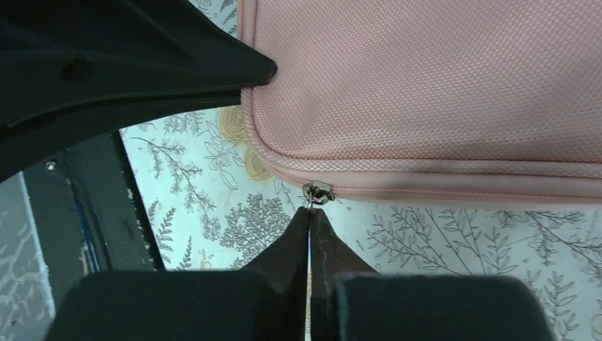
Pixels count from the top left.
nearest to cam (the spot at 499,97|the spot at 34,178): The spot at 499,97.
real distance the spot at 59,136 to the spot at 499,97: 0.142 m.
the spot at 292,229 camera distance: 0.115 m.
farther-by the spot at 150,164 vs the spot at 59,136: 0.179 m.
